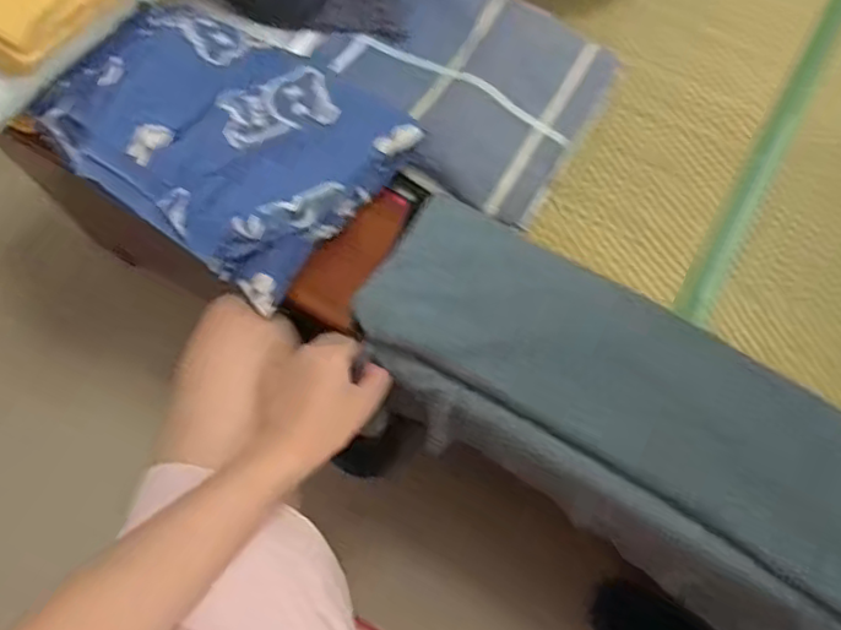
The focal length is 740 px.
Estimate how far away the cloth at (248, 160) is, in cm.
61.5
